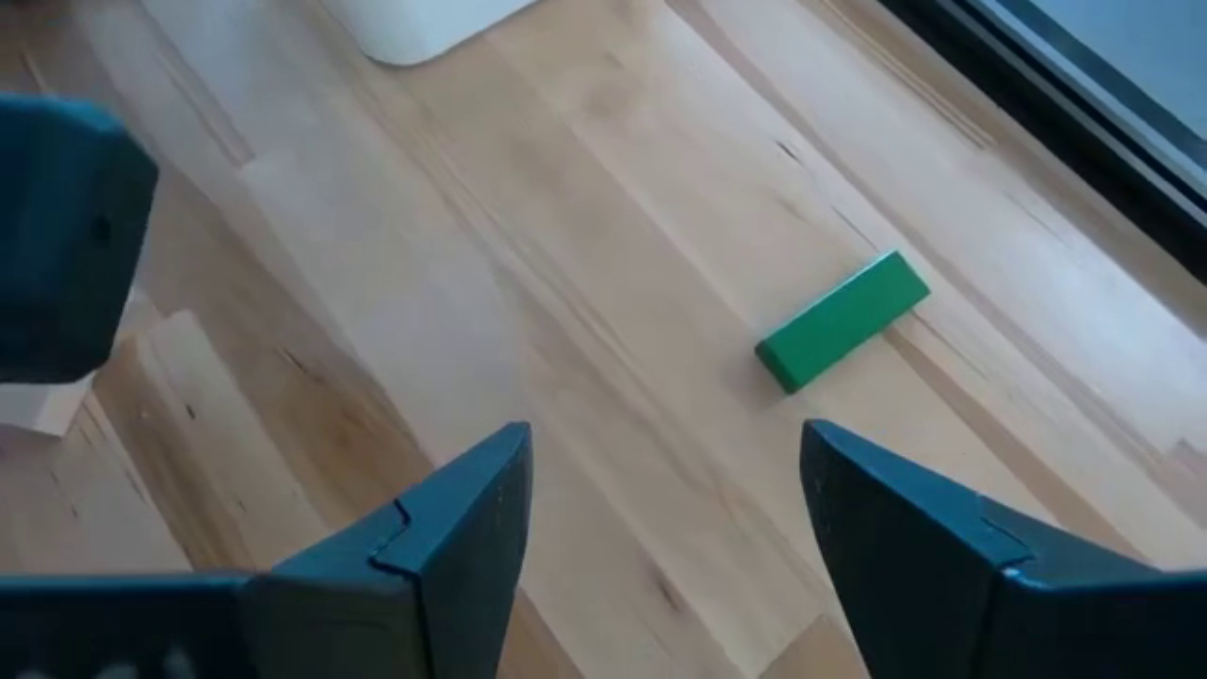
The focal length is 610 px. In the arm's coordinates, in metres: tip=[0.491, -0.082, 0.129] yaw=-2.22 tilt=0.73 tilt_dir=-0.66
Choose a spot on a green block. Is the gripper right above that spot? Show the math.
Green block: pixel (843, 321)
Going straight down, the gripper lands at: (639, 516)
Offset right in the picture ~ 0.084 m
Offset up in the picture ~ 0.076 m
Picture right, in the arm's axes = (cos(yaw), sin(yaw)) = (cos(-2.22), sin(-2.22)) = (-0.605, -0.797)
Picture up, in the arm's axes = (-sin(yaw), cos(yaw)) = (0.797, -0.605)
Move = offset right * picture right + offset up * picture up = 0.084 * (-0.605, -0.797) + 0.076 * (0.797, -0.605) = (0.010, -0.113) m
New position = tip + move = (0.491, -0.082) + (0.010, -0.113) = (0.501, -0.195) m
Distance to move = sqrt(0.010**2 + (-0.113)**2) = 0.113 m
Lined up (within 0.02 m)? 0.113 >= 0.02, so no
